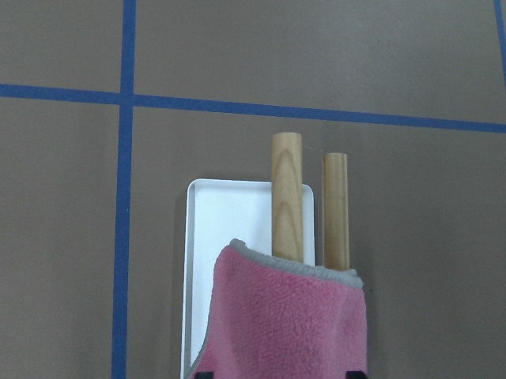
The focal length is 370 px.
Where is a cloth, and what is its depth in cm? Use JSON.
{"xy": [287, 319], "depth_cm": 15.4}
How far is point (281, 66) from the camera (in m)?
0.335
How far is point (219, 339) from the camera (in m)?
0.171
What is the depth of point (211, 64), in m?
0.318
